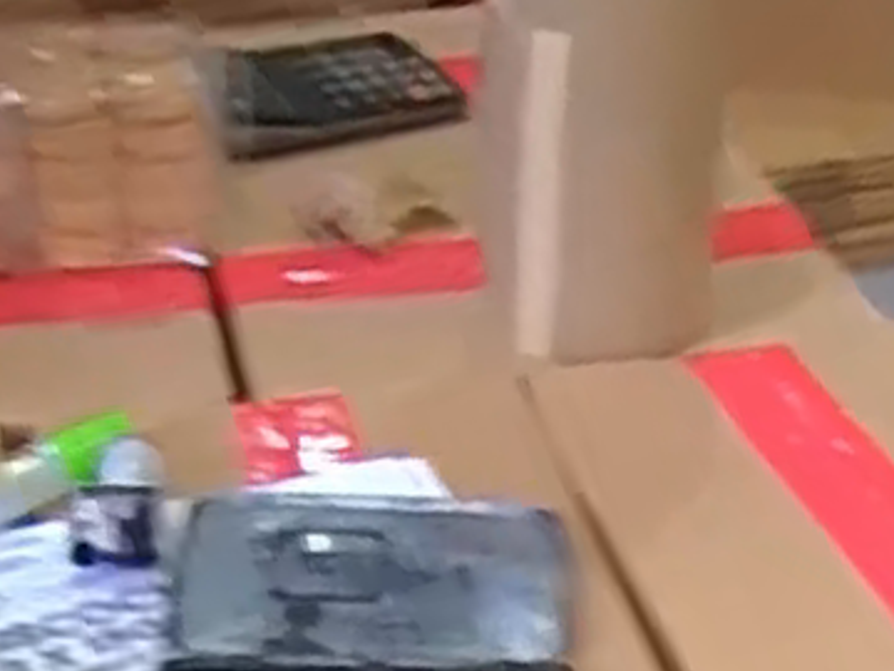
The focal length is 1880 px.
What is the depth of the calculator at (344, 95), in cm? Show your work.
Endpoints: (219, 105), (474, 77)
Physical size ≈ 13.3 cm
Size in pixels = √((474 - 219)² + (105 - 77)²) = 257 px
Depth = focal length · physical size / size in pixels = 1880 · 13.3 / 257 = 97.3 cm
